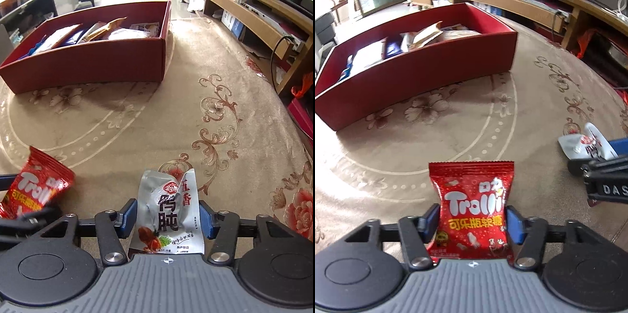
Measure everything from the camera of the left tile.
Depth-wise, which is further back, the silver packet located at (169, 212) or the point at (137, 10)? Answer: point at (137, 10)
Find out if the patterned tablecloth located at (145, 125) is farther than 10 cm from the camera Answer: Yep.
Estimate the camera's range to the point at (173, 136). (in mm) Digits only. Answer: 194
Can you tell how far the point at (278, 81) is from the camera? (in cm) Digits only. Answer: 46.6
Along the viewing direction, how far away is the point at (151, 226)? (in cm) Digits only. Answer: 12.8
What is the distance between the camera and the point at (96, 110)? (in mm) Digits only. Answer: 212
